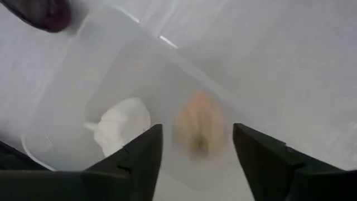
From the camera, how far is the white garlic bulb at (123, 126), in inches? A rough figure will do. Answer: Approximately 6 in.
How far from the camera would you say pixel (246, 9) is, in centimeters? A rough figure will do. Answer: Approximately 18 cm.
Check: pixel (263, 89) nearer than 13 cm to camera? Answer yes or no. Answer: No.
